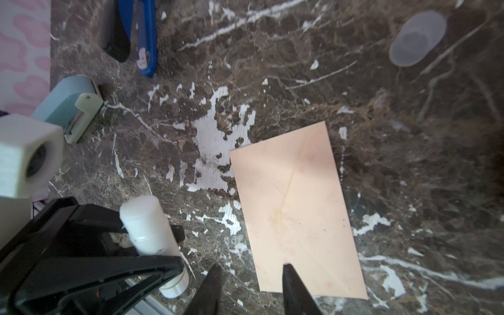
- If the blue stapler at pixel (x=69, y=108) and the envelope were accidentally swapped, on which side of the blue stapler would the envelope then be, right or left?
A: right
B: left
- B
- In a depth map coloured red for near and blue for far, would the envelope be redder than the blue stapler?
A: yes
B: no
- A
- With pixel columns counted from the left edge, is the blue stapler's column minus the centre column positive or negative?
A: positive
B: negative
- B
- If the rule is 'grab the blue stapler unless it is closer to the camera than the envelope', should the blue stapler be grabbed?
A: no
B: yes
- B
